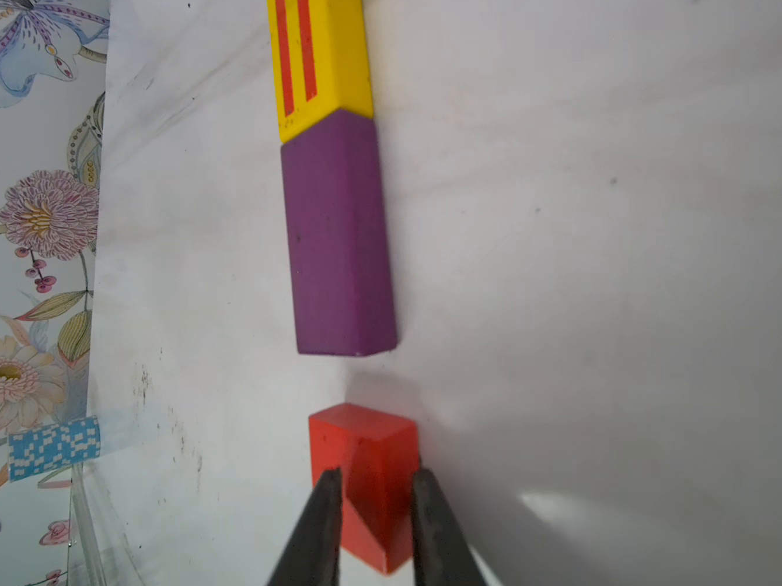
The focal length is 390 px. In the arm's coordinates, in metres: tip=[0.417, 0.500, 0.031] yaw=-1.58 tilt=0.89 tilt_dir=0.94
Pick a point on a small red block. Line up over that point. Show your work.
Small red block: at (370, 453)
Going straight down, the gripper lands at: (374, 495)
Gap right in the image ≈ 0.002 m
Gap up in the image ≈ 0.011 m
Image right, in the arm's axes = (cos(yaw), sin(yaw)) = (cos(-1.58), sin(-1.58)) = (-0.009, -1.000)
Image up, in the arm's axes = (-sin(yaw), cos(yaw)) = (1.000, -0.009)
Move = gap right × image right + gap up × image up = 0.002 × (-0.009, -1.000) + 0.011 × (1.000, -0.009) = (0.011, -0.002) m
Goal = tip + move = (0.417, 0.500) + (0.011, -0.002) = (0.428, 0.498) m
Length of the move = √(0.011² + (-0.002)²) = 0.011 m
Lined up already (within 0.02 m)? 0.011 < 0.02, so yes
